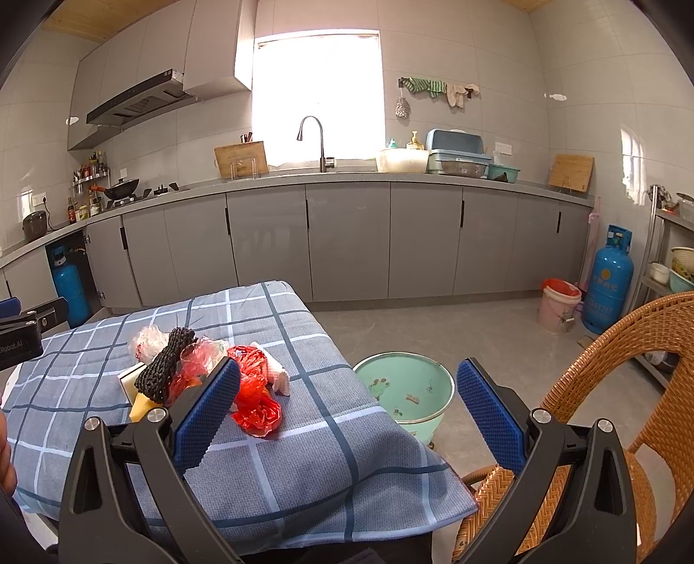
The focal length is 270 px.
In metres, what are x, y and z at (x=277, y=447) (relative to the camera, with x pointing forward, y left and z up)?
(0.271, 0.084, -0.196)

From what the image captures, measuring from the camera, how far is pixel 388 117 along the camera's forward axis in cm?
159.1

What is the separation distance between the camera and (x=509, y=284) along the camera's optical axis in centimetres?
153.2

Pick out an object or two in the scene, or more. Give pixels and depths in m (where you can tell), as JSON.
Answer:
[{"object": "pink bucket", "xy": [559, 303], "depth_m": 1.121}, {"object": "red plastic bag", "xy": [254, 397], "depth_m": 0.280}, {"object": "wicker chair", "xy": [578, 382]}, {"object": "green bin", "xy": [405, 390], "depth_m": 0.621}]

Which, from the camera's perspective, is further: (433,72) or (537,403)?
(433,72)

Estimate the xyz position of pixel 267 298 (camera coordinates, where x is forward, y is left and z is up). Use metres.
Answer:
(0.646, 0.199, -0.033)

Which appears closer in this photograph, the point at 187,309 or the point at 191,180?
the point at 187,309

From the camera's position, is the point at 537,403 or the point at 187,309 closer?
the point at 187,309

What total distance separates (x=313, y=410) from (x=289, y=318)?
0.259m

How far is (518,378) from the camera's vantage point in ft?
3.134

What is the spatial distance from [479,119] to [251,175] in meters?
1.728

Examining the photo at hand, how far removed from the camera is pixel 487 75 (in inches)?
55.87

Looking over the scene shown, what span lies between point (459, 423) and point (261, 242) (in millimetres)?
1242

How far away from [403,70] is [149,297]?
2.369 metres

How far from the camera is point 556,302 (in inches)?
44.80

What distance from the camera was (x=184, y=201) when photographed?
122.7cm

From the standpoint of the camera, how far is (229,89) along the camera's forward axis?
1.332 meters

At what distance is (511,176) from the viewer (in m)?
1.415
